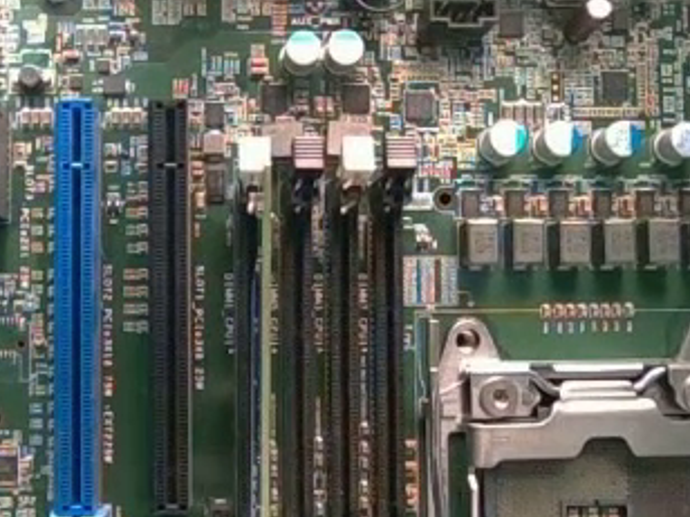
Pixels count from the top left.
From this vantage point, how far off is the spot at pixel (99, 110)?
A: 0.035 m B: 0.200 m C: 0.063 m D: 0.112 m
B
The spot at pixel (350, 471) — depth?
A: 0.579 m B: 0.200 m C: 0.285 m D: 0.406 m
B
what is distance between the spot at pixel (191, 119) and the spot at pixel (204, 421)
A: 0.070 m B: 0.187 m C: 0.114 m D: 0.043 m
A
